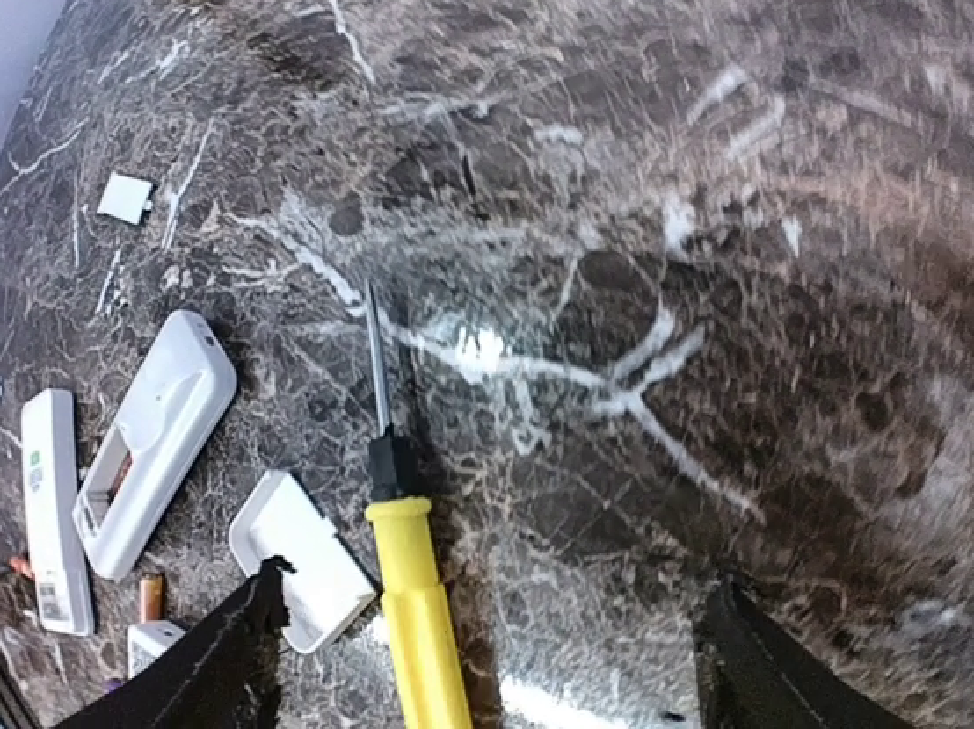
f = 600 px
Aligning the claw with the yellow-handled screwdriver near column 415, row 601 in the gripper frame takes 0.019 m left and 0.046 m down.
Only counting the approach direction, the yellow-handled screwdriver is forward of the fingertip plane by 0.036 m.
